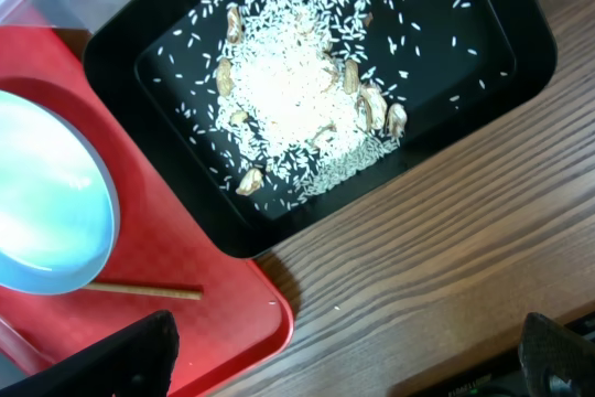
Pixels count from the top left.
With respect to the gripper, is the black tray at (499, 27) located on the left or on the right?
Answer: Right.
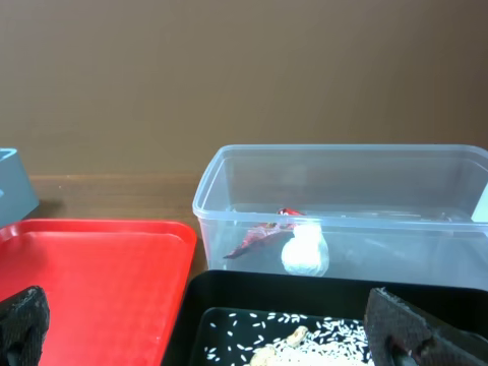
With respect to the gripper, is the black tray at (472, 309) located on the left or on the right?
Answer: Right.
